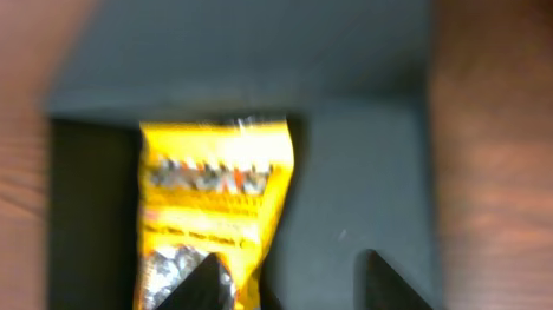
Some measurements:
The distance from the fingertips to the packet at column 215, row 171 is 14.8 centimetres.
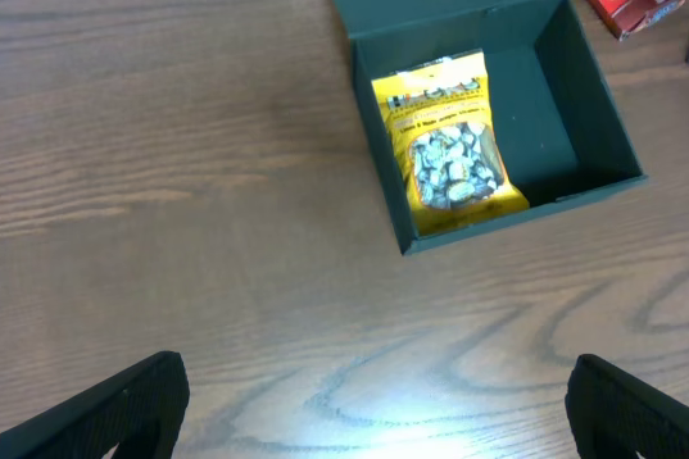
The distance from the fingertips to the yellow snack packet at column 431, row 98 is 34.5 centimetres.
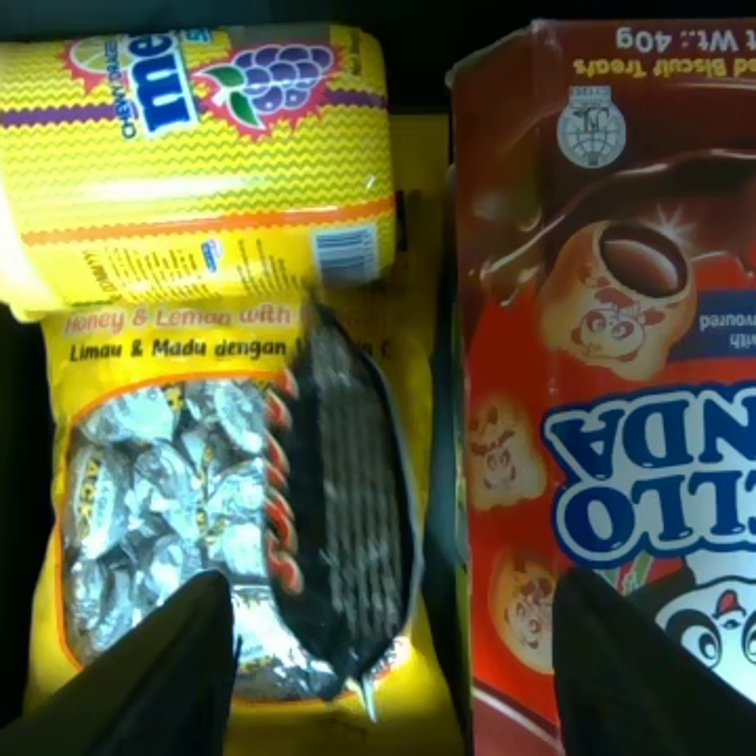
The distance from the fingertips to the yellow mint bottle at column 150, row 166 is 9.0 centimetres.
